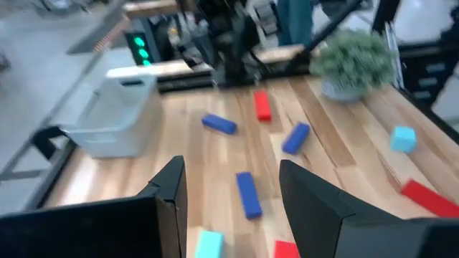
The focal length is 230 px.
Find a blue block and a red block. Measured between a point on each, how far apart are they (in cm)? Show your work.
Blue block: pixel (246, 185), depth ≈ 36.8 cm
Red block: pixel (442, 207), depth ≈ 30.7 cm
Difference in the image plane ≈ 25.8 cm
Depth difference = 36.8 - 30.7 = 6.1 cm
Straight-line distance = √(difference in the image plane² + depth difference²) = √(25.8² + 6.1²) = 26.5 cm
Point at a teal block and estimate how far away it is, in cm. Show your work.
Location: (404, 133)
Opposite edges: (402, 151), (405, 127)
Size in the image = √((405 - 402)² + (151 - 127)²) = 24 px
True size ≈ 4.2 cm
Depth = focal length × true size / size in the image = 230 × 4.2 / 24 = 40.2 cm
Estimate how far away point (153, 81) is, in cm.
51.9
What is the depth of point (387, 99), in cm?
50.0
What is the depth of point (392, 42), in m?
0.534
